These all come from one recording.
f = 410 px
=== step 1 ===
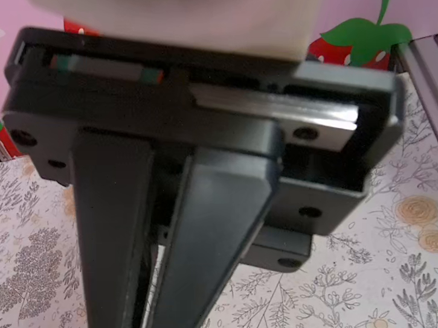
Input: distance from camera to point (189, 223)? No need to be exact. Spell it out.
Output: nine centimetres
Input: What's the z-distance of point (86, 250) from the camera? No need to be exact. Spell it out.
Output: nine centimetres
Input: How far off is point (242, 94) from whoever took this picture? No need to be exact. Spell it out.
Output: eleven centimetres
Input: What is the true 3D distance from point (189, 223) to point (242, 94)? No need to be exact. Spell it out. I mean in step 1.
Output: three centimetres
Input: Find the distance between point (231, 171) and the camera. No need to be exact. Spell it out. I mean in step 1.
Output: ten centimetres
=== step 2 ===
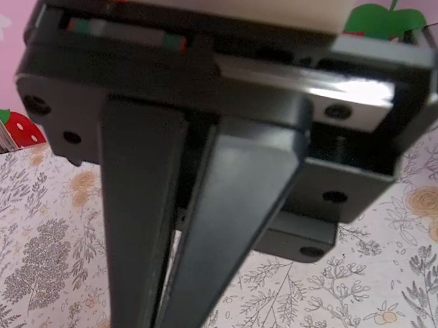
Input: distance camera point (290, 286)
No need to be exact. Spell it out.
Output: forty-three centimetres
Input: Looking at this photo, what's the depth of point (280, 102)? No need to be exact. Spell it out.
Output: ten centimetres
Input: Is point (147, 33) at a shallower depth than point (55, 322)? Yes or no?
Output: yes
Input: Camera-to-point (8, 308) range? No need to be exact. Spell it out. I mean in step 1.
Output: forty-seven centimetres
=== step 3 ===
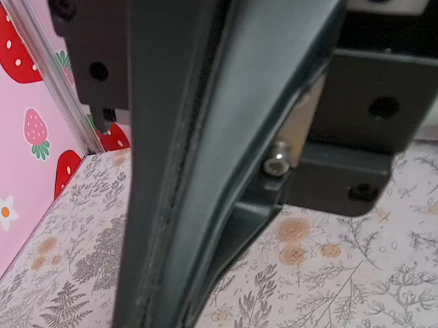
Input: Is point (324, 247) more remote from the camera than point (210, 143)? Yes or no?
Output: yes
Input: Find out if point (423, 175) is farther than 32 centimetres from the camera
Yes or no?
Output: yes
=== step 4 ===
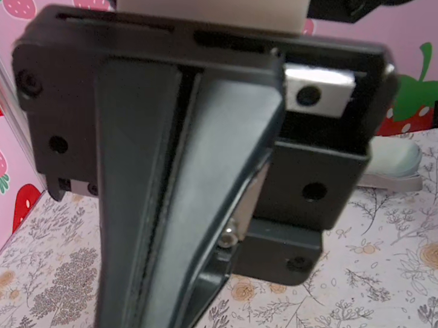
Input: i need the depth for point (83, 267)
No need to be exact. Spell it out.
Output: fifty-nine centimetres
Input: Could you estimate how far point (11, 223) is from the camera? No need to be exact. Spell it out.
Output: seventy-seven centimetres
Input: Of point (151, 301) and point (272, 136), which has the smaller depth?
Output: point (151, 301)
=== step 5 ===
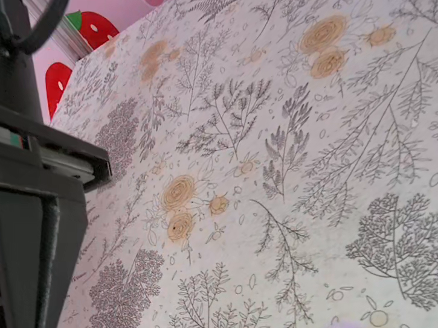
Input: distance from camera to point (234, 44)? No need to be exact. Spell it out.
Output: fifty centimetres
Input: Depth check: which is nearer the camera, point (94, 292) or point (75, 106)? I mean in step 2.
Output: point (75, 106)
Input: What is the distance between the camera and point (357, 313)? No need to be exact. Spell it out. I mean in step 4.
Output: forty-four centimetres
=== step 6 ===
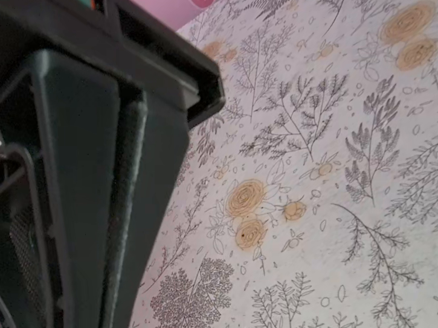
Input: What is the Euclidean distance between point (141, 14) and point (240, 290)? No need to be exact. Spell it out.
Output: twenty-six centimetres
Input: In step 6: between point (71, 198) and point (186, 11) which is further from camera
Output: point (186, 11)
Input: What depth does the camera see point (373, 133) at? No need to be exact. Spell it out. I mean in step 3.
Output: thirteen centimetres
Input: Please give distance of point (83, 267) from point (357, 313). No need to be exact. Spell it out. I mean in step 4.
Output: thirty-eight centimetres
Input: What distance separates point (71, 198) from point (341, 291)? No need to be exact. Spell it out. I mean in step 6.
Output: twenty-five centimetres
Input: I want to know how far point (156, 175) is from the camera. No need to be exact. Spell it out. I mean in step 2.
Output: nine centimetres
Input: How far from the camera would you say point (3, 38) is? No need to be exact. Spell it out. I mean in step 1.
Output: sixty-eight centimetres
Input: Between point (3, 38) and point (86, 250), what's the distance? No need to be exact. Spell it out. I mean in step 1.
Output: seventy-one centimetres
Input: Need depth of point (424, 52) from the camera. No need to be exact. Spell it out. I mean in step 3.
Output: twelve centimetres
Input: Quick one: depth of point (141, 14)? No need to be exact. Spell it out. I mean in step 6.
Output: eleven centimetres
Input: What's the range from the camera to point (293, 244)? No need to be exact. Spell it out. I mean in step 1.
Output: fourteen centimetres
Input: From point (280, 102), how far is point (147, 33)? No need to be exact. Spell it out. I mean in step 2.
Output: four centimetres
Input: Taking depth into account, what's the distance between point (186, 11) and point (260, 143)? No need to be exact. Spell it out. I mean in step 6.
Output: forty-four centimetres
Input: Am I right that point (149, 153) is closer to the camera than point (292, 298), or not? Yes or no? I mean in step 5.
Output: no
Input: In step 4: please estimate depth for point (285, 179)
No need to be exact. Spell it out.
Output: thirteen centimetres
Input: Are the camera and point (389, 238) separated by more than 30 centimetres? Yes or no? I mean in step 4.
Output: yes
